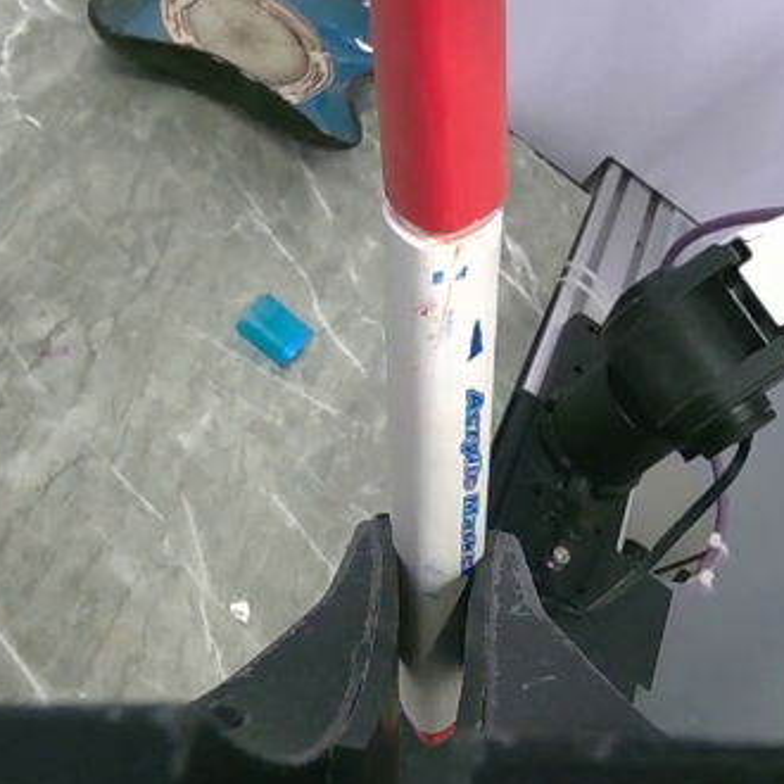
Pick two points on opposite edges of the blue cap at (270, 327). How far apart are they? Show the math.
Real size ≈ 3.2 cm
Endpoints: (248, 309), (299, 350)
Size in the image = √((299 - 248)² + (350 - 309)²) = 65 px
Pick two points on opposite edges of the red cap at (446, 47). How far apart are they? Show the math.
Real size ≈ 1.1 cm
Endpoints: (377, 49), (505, 47)
Size in the image = √((505 - 377)² + (49 - 47)²) = 128 px
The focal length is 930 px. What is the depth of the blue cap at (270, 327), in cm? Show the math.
Distance = focal length · real size / size in the image = 930 · 3.2 / 65 = 45.8 cm
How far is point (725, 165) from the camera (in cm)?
70.1
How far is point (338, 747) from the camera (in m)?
0.066
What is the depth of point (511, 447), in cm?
50.8
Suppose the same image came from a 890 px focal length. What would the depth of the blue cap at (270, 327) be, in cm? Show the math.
Distance = focal length · real size / size in the image = 890 · 3.2 / 65 = 43.8 cm
